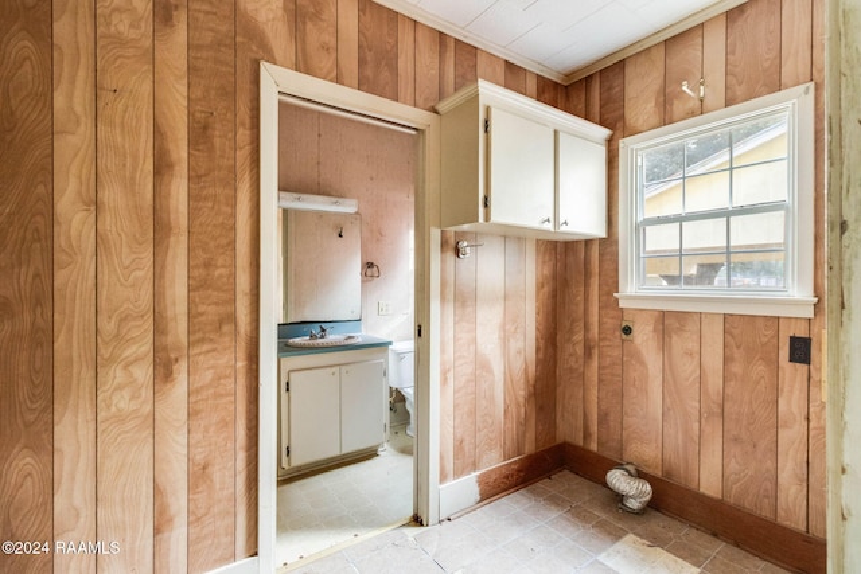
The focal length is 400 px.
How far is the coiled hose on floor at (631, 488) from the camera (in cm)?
219.1
